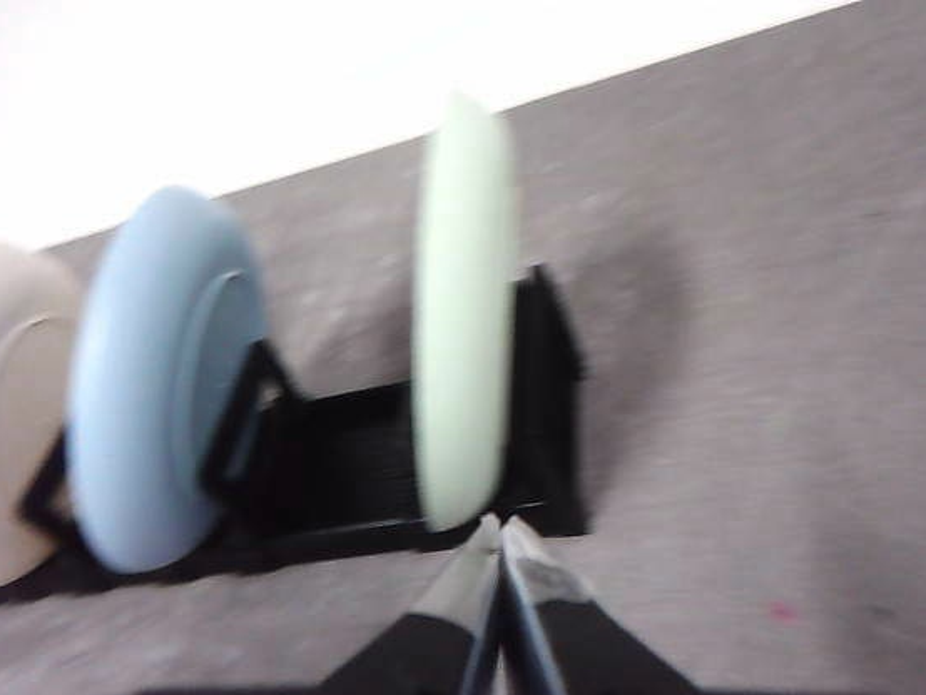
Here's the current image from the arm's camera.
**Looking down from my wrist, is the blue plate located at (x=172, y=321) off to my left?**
yes

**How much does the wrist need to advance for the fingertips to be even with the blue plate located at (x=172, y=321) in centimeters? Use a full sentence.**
Looking down the gripper's axis, the fingertips are behind the blue plate located at (x=172, y=321) by 19.5 centimetres.

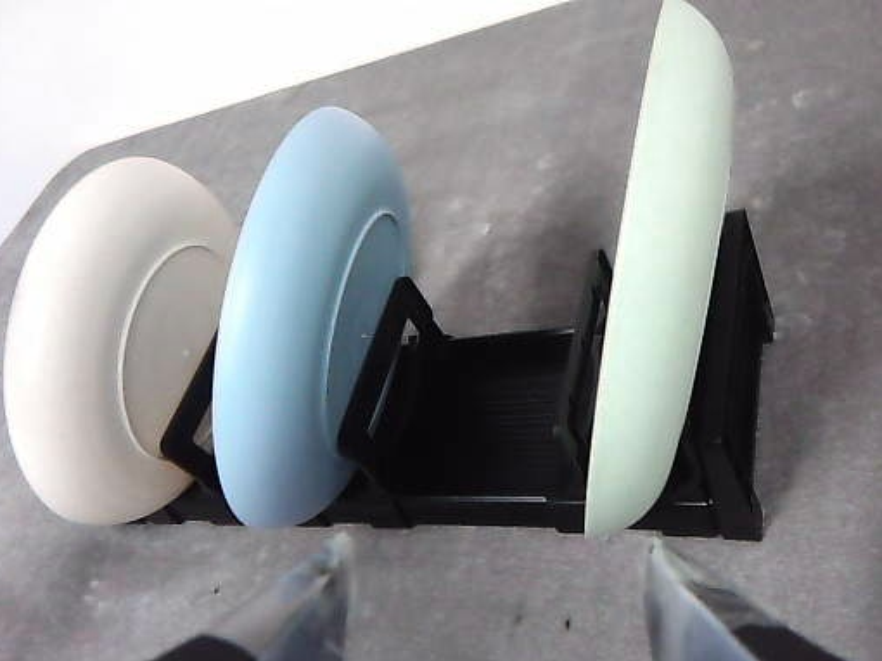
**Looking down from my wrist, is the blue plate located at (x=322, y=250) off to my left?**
yes

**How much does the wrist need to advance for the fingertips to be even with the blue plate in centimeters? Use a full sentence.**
Looking down the gripper's axis, the fingertips are behind the blue plate by 18.4 centimetres.

